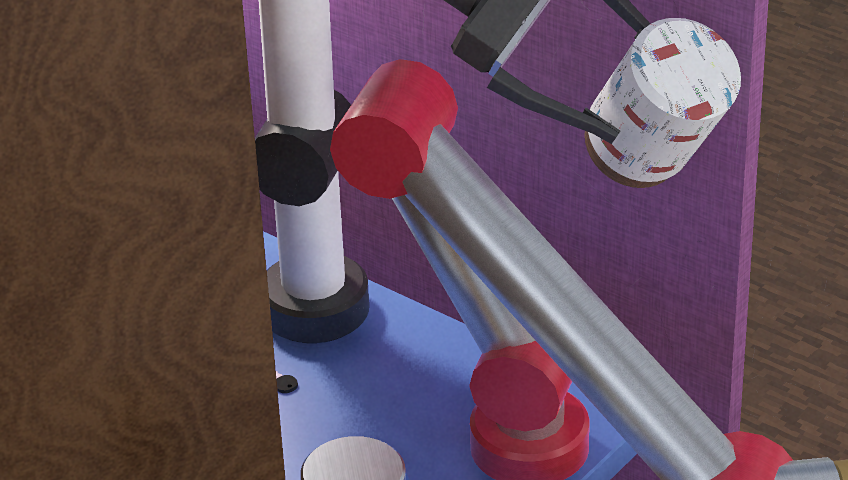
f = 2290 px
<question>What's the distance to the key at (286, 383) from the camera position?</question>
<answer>It's roughly 1.93 meters from the lens.</answer>
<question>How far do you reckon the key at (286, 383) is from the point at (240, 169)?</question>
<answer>Best guess: 0.50 meters.</answer>
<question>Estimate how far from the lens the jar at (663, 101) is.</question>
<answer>I'd say 1.70 meters.</answer>
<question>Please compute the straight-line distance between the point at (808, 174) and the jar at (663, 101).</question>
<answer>Around 1.82 meters.</answer>
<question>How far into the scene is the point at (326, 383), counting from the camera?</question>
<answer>About 1.93 meters.</answer>
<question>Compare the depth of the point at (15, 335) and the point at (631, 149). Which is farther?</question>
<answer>The point at (631, 149) is the farther one.</answer>
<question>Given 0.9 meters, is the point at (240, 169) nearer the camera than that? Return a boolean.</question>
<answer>False</answer>
